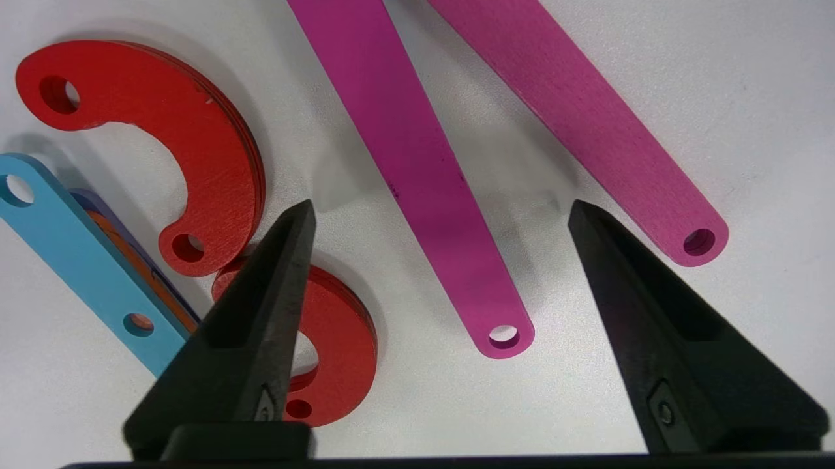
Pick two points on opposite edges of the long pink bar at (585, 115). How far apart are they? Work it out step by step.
True size ≈ 1.8 cm
Endpoints: (560, 140), (613, 90)
Size in pixels = √((613 - 560)² + (140 - 90)²) = 73 px
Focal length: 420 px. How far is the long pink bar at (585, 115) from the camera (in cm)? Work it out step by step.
Distance from the camera = focal length · true size / size in pixels = 420 · 1.8 / 73 = 10.4 cm
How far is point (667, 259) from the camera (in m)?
0.14
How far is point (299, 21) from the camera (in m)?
0.10
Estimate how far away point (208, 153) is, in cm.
11.5
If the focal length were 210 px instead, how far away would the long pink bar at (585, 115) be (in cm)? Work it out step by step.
Distance from the camera = focal length · true size / size in pixels = 210 · 1.8 / 73 = 5.2 cm
